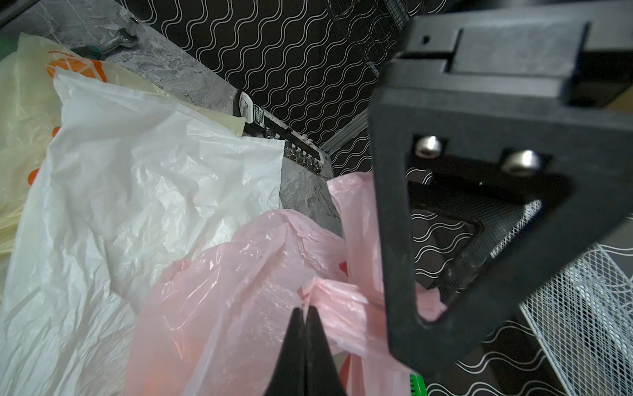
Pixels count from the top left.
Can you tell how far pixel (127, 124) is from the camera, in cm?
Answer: 27.2 cm, roughly.
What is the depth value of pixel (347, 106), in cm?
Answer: 77.5 cm or so.
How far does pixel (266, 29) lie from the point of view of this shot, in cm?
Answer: It's roughly 54.8 cm from the lens.
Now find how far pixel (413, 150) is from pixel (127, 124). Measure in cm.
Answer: Close to 34.6 cm.
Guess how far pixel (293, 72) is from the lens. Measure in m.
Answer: 0.645 m, roughly.
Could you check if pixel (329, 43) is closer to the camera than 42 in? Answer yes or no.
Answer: Yes
